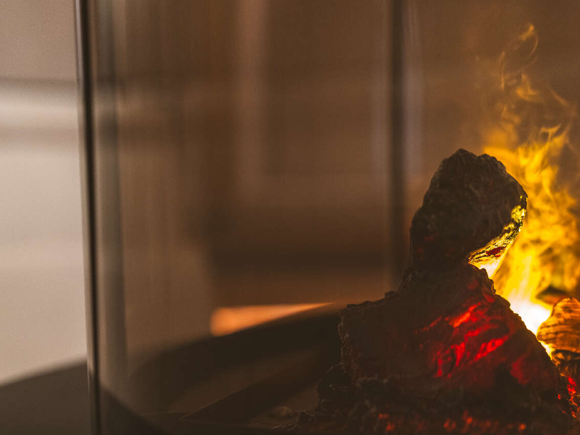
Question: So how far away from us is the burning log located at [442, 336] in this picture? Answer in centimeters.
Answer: 73 centimeters

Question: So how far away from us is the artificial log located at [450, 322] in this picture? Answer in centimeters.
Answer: 73 centimeters

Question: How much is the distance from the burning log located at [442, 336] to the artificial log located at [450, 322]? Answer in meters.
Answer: 0.01 meters

